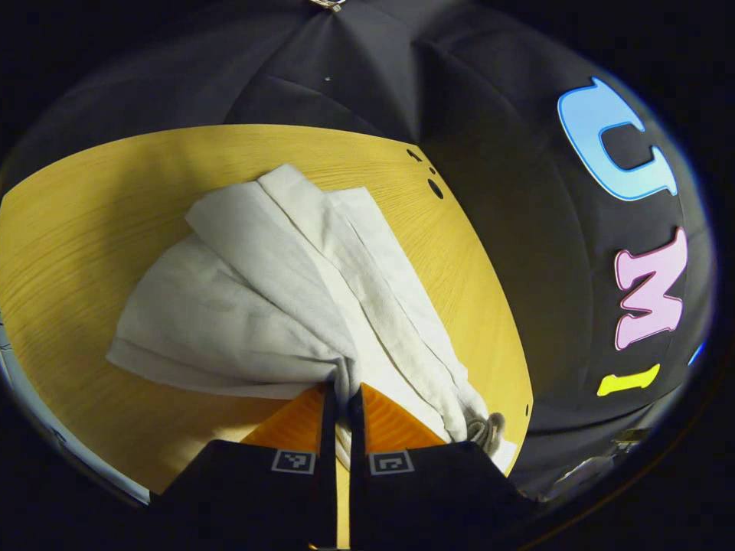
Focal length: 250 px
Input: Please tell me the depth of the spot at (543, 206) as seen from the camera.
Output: It's about 16.5 in away.
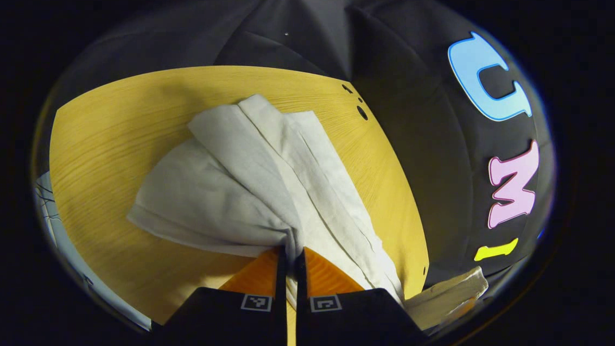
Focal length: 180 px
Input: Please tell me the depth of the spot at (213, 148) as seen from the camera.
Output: It's about 4.7 in away.
